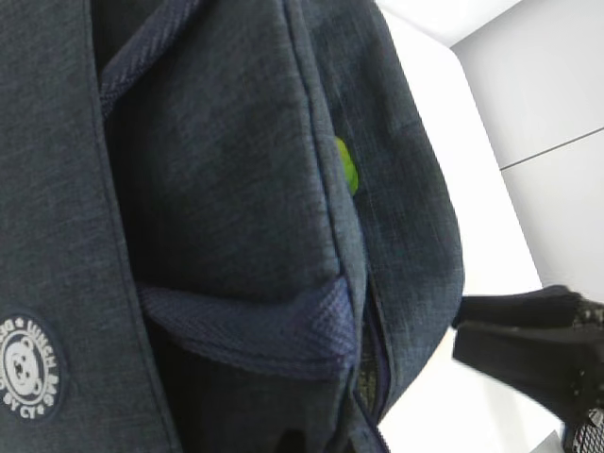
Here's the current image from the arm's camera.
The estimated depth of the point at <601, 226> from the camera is 632 mm.
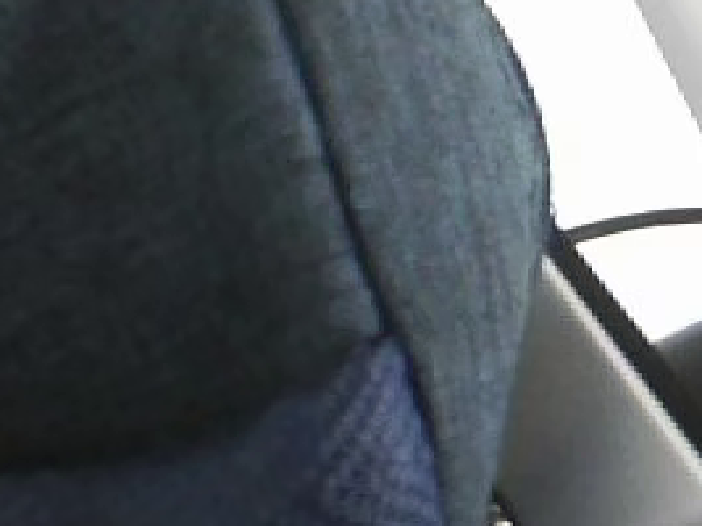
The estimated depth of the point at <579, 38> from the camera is 578 mm.
